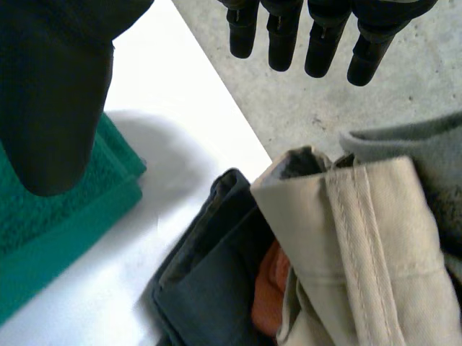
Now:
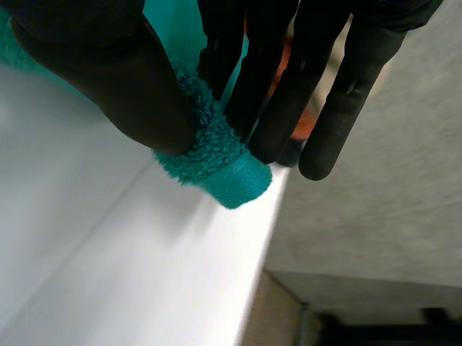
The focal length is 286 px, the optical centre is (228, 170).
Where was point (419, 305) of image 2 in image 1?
out of view
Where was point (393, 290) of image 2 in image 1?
out of view
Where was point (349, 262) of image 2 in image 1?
out of view
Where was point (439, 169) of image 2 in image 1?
out of view
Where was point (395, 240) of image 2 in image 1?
out of view
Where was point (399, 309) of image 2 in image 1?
out of view
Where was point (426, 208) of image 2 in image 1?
out of view
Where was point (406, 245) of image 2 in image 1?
out of view
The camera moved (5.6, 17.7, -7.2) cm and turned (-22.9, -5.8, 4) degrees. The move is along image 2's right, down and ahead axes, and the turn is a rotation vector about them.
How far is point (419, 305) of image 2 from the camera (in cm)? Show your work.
Match in image 1: out of view, so can't triangulate
Depth ≈ 106.5 cm
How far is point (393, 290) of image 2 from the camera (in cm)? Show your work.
Match in image 1: out of view, so can't triangulate
Depth ≈ 106.1 cm
